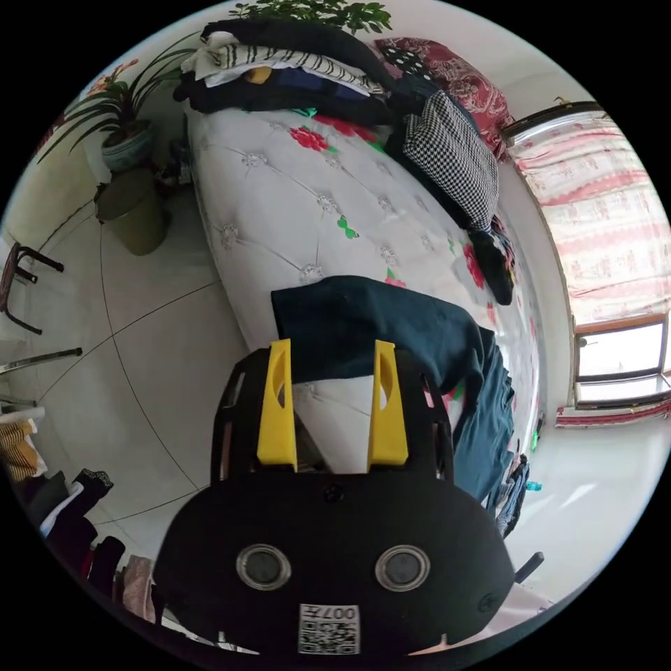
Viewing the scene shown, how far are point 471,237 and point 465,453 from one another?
2.119 ft

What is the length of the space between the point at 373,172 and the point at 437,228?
0.674ft

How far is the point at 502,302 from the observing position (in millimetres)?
543

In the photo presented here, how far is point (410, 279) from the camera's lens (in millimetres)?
311

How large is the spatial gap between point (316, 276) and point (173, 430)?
956mm

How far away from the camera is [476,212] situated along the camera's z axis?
1.433 feet

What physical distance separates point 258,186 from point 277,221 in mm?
61

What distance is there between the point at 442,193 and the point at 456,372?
490 mm

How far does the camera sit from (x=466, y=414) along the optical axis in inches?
13.75

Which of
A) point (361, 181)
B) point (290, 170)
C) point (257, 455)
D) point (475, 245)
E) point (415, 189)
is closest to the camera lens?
point (257, 455)

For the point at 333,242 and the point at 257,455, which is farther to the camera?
the point at 333,242

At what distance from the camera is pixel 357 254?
257 millimetres

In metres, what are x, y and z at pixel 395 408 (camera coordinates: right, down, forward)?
(0.025, 0.029, 0.078)

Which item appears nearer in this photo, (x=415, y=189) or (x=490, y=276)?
(x=415, y=189)

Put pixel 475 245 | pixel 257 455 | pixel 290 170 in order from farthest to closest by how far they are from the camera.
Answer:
pixel 475 245 > pixel 290 170 > pixel 257 455

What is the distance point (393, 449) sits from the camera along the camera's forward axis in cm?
6.3

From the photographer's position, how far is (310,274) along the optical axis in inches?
8.58

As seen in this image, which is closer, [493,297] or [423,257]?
[423,257]

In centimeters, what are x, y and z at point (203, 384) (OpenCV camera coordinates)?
(-59.6, 19.7, 74.3)

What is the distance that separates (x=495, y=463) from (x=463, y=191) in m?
0.851

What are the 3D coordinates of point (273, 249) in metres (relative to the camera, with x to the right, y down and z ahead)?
(-0.071, -0.101, 0.199)

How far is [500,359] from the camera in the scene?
47.3cm

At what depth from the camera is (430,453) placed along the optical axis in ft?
0.201
